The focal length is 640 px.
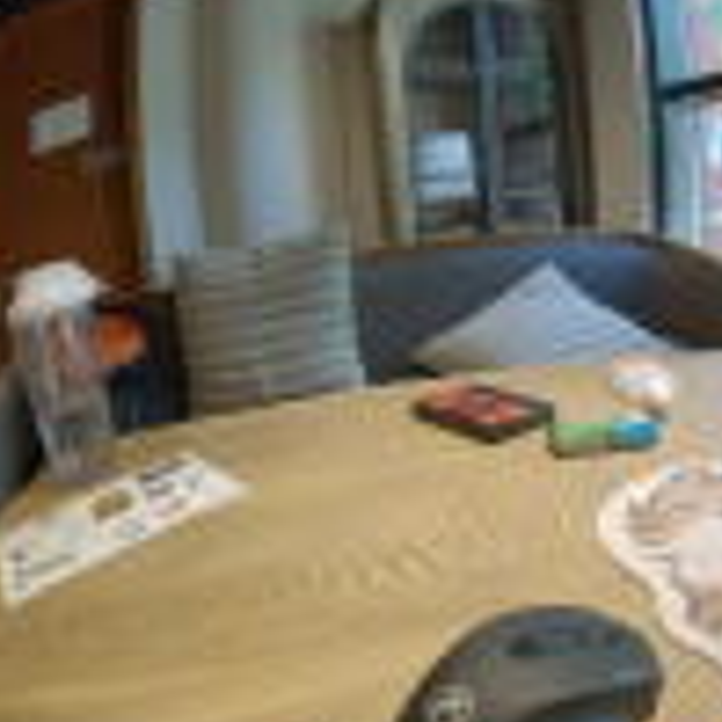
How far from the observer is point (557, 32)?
2.323m

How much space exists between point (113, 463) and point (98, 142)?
2498 millimetres

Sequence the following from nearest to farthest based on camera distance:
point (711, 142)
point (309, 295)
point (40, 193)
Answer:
point (309, 295), point (711, 142), point (40, 193)

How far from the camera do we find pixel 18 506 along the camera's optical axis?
1.962 ft

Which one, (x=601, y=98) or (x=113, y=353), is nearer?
(x=113, y=353)

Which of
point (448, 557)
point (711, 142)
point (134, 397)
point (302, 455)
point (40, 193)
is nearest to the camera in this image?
point (448, 557)

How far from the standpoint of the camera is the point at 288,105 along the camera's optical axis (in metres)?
2.543

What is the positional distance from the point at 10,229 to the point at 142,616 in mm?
2895

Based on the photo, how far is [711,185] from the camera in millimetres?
1968

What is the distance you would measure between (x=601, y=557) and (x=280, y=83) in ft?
8.473

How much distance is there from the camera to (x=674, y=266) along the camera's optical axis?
152.5 cm

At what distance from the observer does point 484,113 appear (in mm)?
2371

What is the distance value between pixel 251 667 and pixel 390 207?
2.420 m

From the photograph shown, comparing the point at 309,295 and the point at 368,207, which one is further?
the point at 368,207

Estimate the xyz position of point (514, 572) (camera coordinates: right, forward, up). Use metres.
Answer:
(0.084, 0.333, -0.116)

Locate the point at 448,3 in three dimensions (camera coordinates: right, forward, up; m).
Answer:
(0.239, 2.189, 1.432)

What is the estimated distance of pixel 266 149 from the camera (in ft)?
8.457

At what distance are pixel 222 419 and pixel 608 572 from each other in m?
0.519

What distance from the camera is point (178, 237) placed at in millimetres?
2738

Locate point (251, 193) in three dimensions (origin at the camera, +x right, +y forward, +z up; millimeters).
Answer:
(-479, 2625, 726)

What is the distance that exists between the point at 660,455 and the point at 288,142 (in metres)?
2.437

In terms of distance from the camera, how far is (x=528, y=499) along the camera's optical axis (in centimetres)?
41.5
